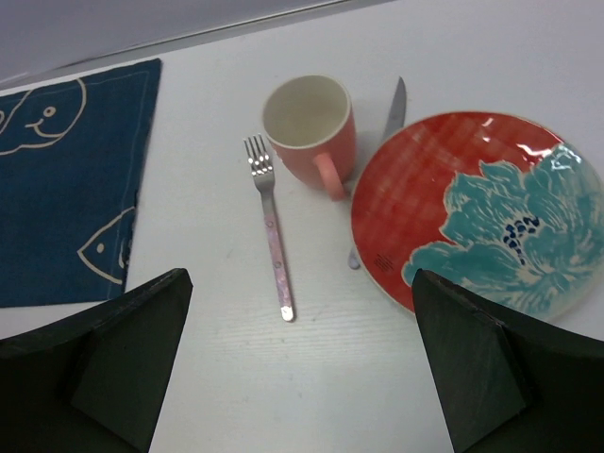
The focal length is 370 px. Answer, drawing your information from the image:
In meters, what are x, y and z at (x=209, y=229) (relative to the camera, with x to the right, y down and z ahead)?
(-0.103, 0.005, 0.426)

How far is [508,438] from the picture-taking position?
0.079 metres

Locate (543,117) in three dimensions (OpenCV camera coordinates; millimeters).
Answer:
(248, -109, 372)

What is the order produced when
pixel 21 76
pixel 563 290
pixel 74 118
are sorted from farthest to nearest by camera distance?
1. pixel 21 76
2. pixel 74 118
3. pixel 563 290

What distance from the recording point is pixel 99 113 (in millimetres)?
548

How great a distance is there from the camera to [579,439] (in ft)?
0.203

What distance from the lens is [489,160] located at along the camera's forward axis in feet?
1.170

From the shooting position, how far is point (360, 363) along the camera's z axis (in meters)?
0.332

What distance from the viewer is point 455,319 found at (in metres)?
0.106

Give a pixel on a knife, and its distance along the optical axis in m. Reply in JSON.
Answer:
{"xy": [394, 109], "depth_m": 0.419}

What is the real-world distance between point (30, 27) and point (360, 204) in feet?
1.959

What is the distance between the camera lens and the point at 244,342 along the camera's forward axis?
1.202 ft

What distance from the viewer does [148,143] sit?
0.502m

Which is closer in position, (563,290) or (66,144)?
(563,290)

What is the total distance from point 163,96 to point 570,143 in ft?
1.641

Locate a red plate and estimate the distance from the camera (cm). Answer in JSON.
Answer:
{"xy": [444, 198], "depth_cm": 35.6}

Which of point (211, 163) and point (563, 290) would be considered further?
point (211, 163)

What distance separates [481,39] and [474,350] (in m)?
0.447

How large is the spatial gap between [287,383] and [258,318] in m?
0.068
